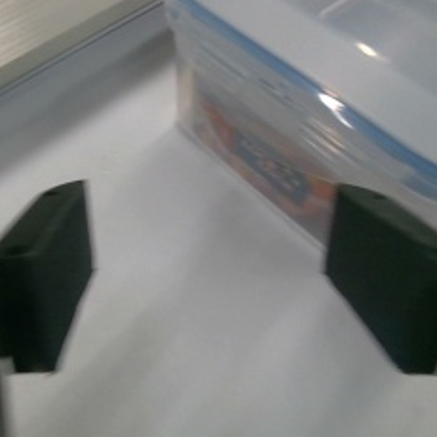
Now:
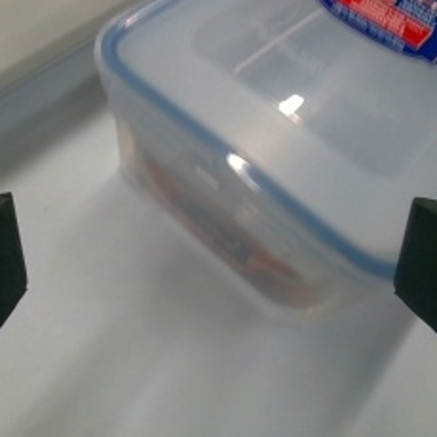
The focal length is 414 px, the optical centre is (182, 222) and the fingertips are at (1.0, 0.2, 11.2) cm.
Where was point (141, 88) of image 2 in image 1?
[209, 16]
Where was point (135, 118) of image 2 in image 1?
[201, 52]
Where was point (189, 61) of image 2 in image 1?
[262, 1]
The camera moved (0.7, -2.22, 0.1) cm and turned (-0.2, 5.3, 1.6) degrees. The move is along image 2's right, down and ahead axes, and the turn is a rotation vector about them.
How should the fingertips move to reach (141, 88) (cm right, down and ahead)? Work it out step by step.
In image 1: (209, 16)
Lens distortion: small
With the camera's turn undone = (209, 16) rotated by (0.2, -5.3, -1.6) degrees = (165, 14)
Parallax in y = 14 - 88 = -74 px
Pixels from centre = 14 - 222 = -208 px
Depth = (focal length * move down - pixels from centre * move ahead) / parallax = (414 * (-2.22) - (-208) * 0.1) / (-74) = (-919.08 - (-20.8)) / (-74) = -898.28 / (-74) = 12.1 cm
Right of the camera = (x - centre x) * depth / focal length = (141 - 182) * 12.1 / 414 = -1.2 cm
Down from the camera = (y - centre y) * depth / focal length = (88 - 222) * 12.1 / 414 = -3.9 cm
Offset = (right, down, depth) - fingertips = (-1.2, -3.9, 12.1) - (1.0, 0.2, 11.2) = (-2.2, -4.1, 0.9) cm
Between the fingers? no
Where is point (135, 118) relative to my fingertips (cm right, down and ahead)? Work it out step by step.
In image 1: (201, 52)
Lens distortion: small
With the camera's turn undone = (201, 52) rotated by (0.2, -5.3, -1.6) degrees = (158, 50)
Parallax in y = 50 - 118 = -68 px
Pixels from centre = 50 - 222 = -172 px
Depth = (focal length * move down - pixels from centre * move ahead) / parallax = (414 * (-2.22) - (-172) * 0.1) / (-68) = (-919.08 - (-17.2)) / (-68) = -901.88 / (-68) = 13.3 cm
Right of the camera = (x - centre x) * depth / focal length = (135 - 182) * 13.3 / 414 = -1.5 cm
Down from the camera = (y - centre y) * depth / focal length = (118 - 222) * 13.3 / 414 = -3.3 cm
Offset = (right, down, depth) - fingertips = (-1.5, -3.3, 13.3) - (1.0, 0.2, 11.2) = (-2.5, -3.5, 2.1) cm
Between the fingers? no
